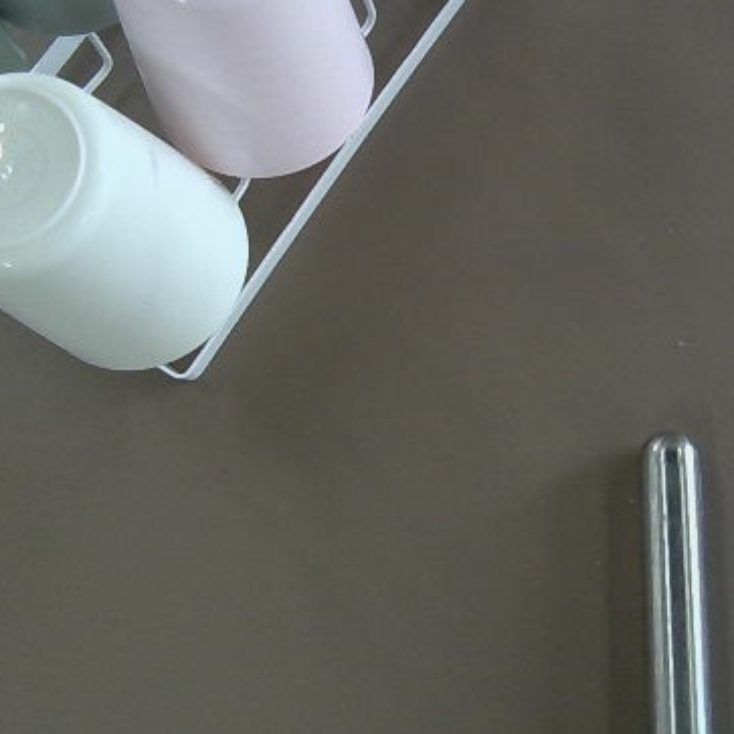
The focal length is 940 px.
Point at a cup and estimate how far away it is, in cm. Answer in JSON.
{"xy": [45, 199], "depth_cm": 23.6}
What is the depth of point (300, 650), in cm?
37.9
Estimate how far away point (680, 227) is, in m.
0.406
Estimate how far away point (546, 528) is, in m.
0.387
